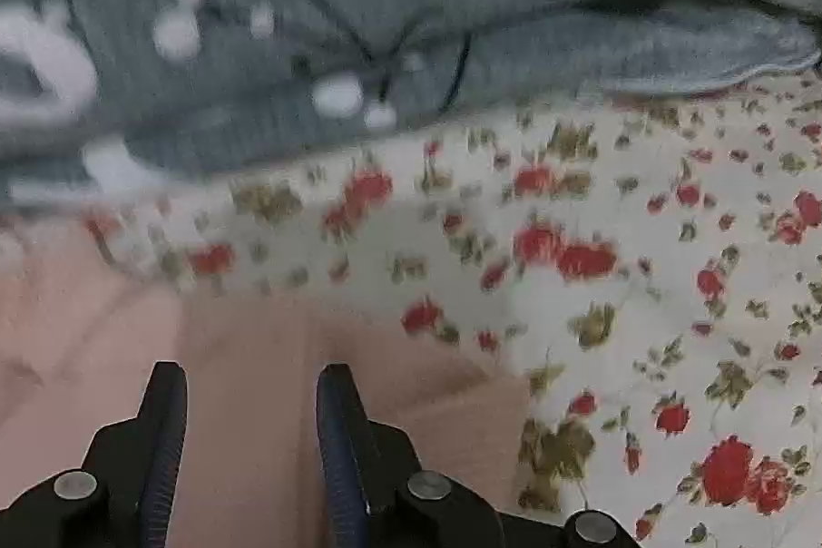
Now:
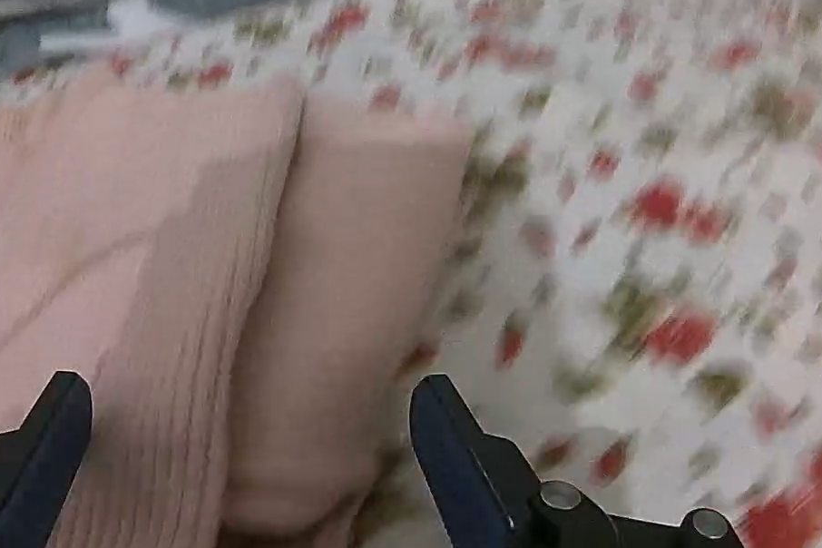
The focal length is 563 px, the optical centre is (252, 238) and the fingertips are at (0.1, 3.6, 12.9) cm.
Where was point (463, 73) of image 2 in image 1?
[510, 273]
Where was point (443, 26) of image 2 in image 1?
[481, 201]
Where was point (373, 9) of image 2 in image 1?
[398, 175]
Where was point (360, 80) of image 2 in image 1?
[389, 283]
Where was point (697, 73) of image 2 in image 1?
[763, 251]
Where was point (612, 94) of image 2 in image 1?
[679, 296]
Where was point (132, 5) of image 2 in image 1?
[111, 154]
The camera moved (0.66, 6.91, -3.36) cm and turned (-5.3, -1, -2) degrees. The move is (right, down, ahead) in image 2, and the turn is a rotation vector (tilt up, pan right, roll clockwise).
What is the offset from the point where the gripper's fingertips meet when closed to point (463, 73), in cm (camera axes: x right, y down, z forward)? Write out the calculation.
Match in image 1: (510, 273)
Lens distortion: too large to triangulate
Depth ≈ 21.2 cm
Right of the camera ≈ 8.6 cm
Down from the camera ≈ -6.7 cm
Offset = (right, down, depth) - fingertips = (8.6, -6.7, 21.2) - (0.1, 3.6, 12.9) = (8.5, -10.3, 8.3) cm
Between the fingers? no
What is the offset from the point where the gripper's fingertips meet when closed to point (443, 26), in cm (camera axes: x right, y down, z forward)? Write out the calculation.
Match in image 1: (481, 201)
Lens distortion: too large to triangulate
Depth ≈ 23.6 cm
Right of the camera ≈ 8.8 cm
Down from the camera ≈ -9.8 cm
Offset = (right, down, depth) - fingertips = (8.8, -9.8, 23.6) - (0.1, 3.6, 12.9) = (8.7, -13.4, 10.7) cm
Between the fingers? no
